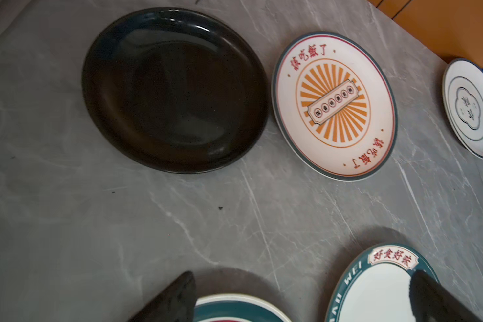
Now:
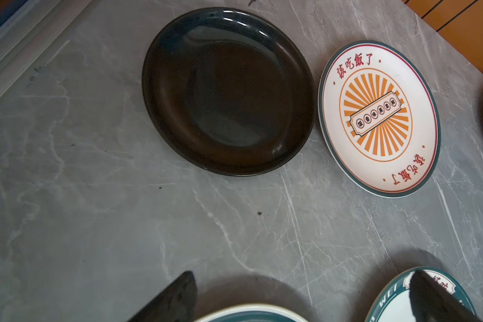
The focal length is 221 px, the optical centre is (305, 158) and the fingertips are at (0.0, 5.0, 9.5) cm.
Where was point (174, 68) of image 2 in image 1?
[116, 72]
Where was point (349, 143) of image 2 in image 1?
[308, 132]
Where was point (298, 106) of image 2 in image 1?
[252, 100]
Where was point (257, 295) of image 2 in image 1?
[223, 287]
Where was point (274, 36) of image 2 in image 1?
[219, 32]
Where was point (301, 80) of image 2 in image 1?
[253, 74]
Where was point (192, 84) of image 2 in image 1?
[137, 86]
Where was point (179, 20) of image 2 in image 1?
[119, 22]
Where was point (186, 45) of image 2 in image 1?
[127, 49]
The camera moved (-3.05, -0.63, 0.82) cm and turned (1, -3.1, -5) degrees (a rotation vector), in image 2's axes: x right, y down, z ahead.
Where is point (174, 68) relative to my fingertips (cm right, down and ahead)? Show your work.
Same point in image 1: (116, 72)
Lens distortion: small
With the camera's turn undone = (116, 72) rotated by (-1, 3.1, 5) degrees = (144, 65)
Parallax in x = 144 - 174 = -30 px
Pixels from centre = 144 - 305 = -161 px
Depth = (focal length × move right - pixels from centre × move ahead) / parallax = (221 × (-3.05) - (-161) × 0.82) / (-30) = (-674.05 - (-132.02)) / (-30) = -542.03 / (-30) = 18.1 cm
Right of the camera ≈ -10.7 cm
Down from the camera ≈ -6.9 cm
Offset = (right, down, depth) - fingertips = (-10.7, -6.9, 18.1) - (0.0, 5.0, 9.5) = (-10.7, -11.9, 8.6) cm
Between the fingers? no
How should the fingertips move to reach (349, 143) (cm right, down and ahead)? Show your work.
Same point in image 1: (308, 132)
Lens distortion: small
With the camera's turn undone = (308, 132) rotated by (-1, 3.1, 5) degrees = (322, 137)
Parallax in x = 322 - 349 = -27 px
Pixels from centre = 322 - 305 = 17 px
Depth = (focal length × move right - pixels from centre × move ahead) / parallax = (221 × (-3.05) - 17 × 0.82) / (-27) = (-674.05 - 13.94) / (-27) = -687.99 / (-27) = 25.5 cm
Right of the camera = (x - centre x) × depth / focal length = (349 - 305) × 25.5 / 221 = 5.1 cm
Down from the camera = (y - centre y) × depth / focal length = (143 - 158) × 25.5 / 221 = -1.7 cm
Offset = (right, down, depth) - fingertips = (5.1, -1.7, 25.5) - (0.0, 5.0, 9.5) = (5.1, -6.7, 16.0) cm
Between the fingers? no
